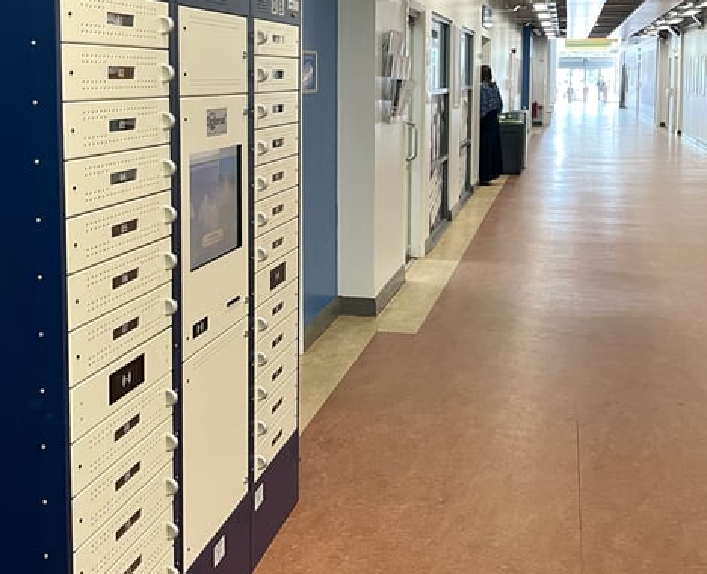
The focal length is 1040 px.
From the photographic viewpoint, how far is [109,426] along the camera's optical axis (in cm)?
223

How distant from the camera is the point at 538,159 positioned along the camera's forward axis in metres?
20.0

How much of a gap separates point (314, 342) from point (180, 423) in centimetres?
357

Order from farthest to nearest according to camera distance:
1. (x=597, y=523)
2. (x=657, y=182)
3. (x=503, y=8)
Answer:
(x=503, y=8), (x=657, y=182), (x=597, y=523)

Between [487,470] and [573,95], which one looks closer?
[487,470]

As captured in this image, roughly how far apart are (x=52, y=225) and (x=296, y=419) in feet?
6.29

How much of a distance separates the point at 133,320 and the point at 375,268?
458 cm

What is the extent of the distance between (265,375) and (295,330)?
0.38 metres

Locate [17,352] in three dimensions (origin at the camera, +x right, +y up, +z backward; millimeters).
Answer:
(-670, -131, -2052)

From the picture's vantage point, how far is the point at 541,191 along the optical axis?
14539 mm

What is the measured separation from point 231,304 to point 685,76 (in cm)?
2413

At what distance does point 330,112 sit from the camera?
20.9 feet

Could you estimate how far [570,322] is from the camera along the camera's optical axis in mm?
6810

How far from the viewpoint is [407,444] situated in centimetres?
454

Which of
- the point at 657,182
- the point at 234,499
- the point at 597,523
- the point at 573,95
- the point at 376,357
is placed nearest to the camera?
the point at 234,499

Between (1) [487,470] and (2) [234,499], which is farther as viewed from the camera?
(1) [487,470]

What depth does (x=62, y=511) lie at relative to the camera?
2.07m

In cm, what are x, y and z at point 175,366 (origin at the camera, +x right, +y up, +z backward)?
(-44, -20, -260)

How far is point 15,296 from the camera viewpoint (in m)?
2.03

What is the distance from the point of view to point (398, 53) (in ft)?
23.0

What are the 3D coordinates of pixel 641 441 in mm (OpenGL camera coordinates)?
(1251, -674, -4651)

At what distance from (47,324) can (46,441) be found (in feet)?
0.78
